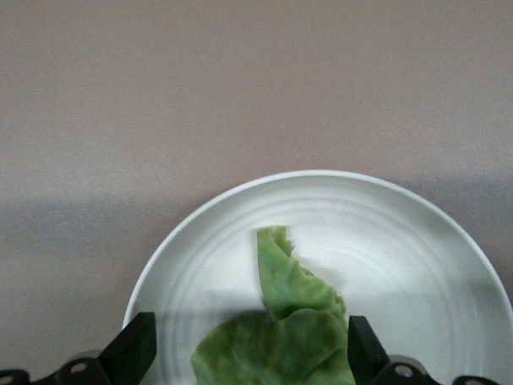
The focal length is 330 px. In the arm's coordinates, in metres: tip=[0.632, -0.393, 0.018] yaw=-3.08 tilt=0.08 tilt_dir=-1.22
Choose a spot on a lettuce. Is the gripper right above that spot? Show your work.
Lettuce: at (284, 342)
Spot straight below the gripper: (254, 320)
Offset right in the image ≈ 0.016 m
Offset up in the image ≈ -0.008 m
Image right, in the arm's axes = (cos(yaw), sin(yaw)) = (cos(-3.08), sin(-3.08)) = (-0.998, -0.062)
Image up, in the arm's axes = (-sin(yaw), cos(yaw)) = (0.062, -0.998)
Move = offset right × image right + offset up × image up = 0.016 × (-0.998, -0.062) + (-0.008) × (0.062, -0.998) = (-0.016, 0.007) m
Target = tip + move = (0.632, -0.393) + (-0.016, 0.007) = (0.616, -0.386) m
Distance to move = √((-0.016)² + 0.007²) = 0.017 m
Lined up (within 0.02 m)? 0.017 < 0.02, so yes
